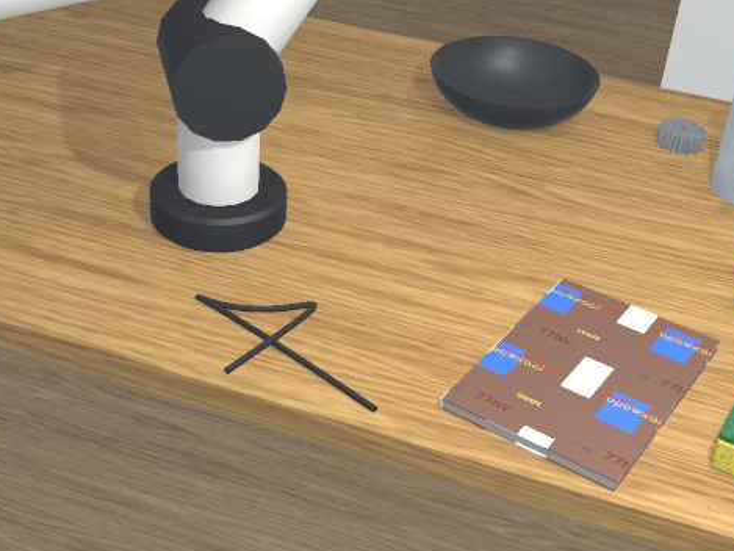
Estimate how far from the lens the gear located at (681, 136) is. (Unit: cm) 126.8 centimetres
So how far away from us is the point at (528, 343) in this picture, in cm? 96.0 centimetres
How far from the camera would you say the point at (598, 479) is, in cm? 84.7 centimetres
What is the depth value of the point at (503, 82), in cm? 137.2 centimetres
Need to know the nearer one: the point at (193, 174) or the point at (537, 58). The point at (193, 174)
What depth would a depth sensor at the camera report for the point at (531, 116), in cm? 123.5 centimetres
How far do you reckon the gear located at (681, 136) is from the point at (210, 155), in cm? 52.9 centimetres
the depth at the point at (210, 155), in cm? 102.3 centimetres
